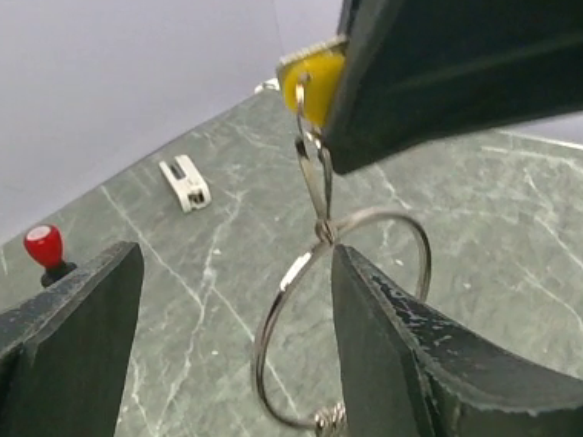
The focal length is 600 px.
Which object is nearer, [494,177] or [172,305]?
[172,305]

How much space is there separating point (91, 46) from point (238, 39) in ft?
0.833

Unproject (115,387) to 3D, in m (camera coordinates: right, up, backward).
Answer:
(-0.037, -0.036, -0.128)

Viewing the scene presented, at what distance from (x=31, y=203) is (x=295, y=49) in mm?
476

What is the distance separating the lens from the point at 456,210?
2.023 ft

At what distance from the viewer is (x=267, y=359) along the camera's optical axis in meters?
0.497

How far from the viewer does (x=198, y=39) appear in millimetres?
864

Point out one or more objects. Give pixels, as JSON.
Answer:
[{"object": "ring", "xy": [299, 275]}]

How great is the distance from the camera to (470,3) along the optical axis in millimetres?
116

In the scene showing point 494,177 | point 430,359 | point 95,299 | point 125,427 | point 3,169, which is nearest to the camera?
point 430,359

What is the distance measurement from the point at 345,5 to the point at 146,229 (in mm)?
579

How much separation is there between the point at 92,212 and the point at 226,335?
1.004 feet

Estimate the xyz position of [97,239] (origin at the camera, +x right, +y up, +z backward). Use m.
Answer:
(-0.225, -0.025, -0.688)

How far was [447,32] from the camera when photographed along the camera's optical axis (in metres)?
0.123

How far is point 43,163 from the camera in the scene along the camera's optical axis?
751 millimetres

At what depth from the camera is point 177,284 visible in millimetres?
598

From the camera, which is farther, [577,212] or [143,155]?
[143,155]

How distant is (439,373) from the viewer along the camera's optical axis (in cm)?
7.3
